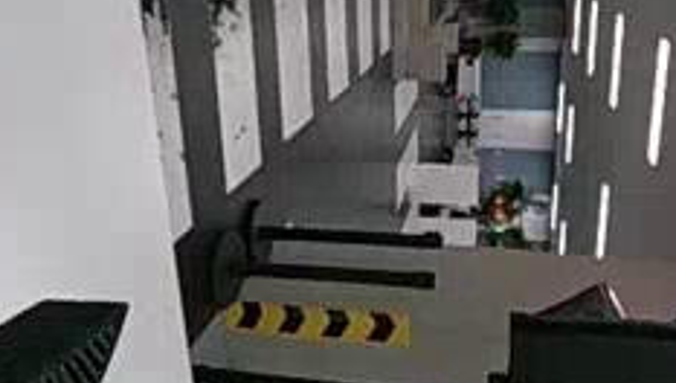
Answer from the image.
Along the camera's viewing axis, the surface at (636, 224) is 680 cm out.
In the depth comparison of the surface at (500, 326) and the surface at (68, 53), the closer one is the surface at (68, 53).
The distance separating the surface at (68, 53) and the surface at (636, 224) is roughly 718 cm.
The surface at (288, 149) is at a depth of 348 cm.
Between the surface at (30, 120) and the surface at (204, 137), the nearer to the camera turns out to be the surface at (30, 120).
From the viewpoint of this photo, the surface at (219, 103) is 257 cm away.
The actual distance between the surface at (204, 137) and the surface at (30, 120) is close to 200 cm.
Measured point to point, the surface at (288, 149) and the surface at (219, 103) are 94 cm apart.
